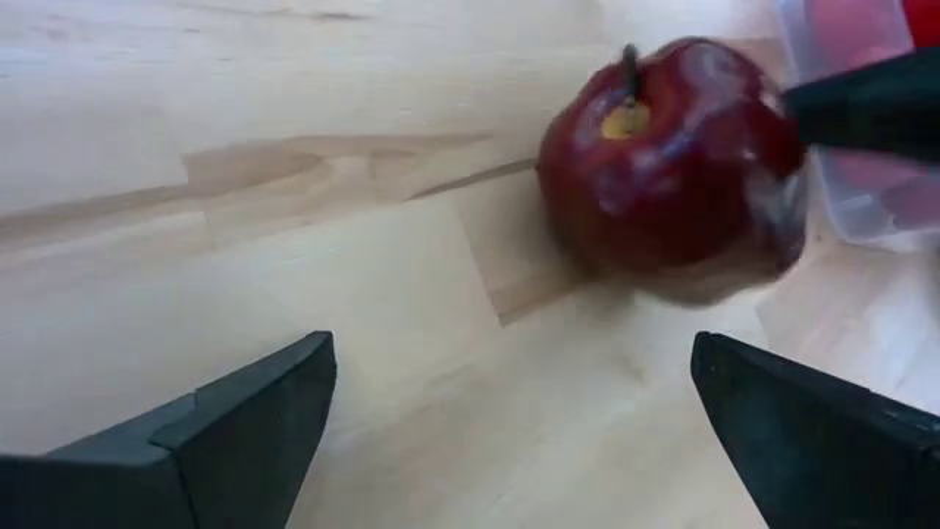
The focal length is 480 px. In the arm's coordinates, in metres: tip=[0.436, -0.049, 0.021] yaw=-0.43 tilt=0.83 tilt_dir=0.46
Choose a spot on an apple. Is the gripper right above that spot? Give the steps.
Apple: pixel (669, 147)
Spot straight below the gripper: (455, 359)
Gap right in the picture ≈ 0.028 m
Gap up in the picture ≈ 0.048 m
Picture right, in the arm's axes = (cos(yaw), sin(yaw)) = (cos(-0.43), sin(-0.43)) = (0.909, -0.417)
Picture up, in the arm's axes = (-sin(yaw), cos(yaw)) = (0.417, 0.909)
Move = gap right × picture right + gap up × picture up = 0.028 × (0.909, -0.417) + 0.048 × (0.417, 0.909) = (0.045, 0.032) m
Goal = tip + move = (0.436, -0.049) + (0.045, 0.032) = (0.481, -0.017) m
Length of the move = √(0.045² + 0.032²) = 0.055 m
Lined up (within 0.02 m)? 0.055 ≥ 0.02, so no
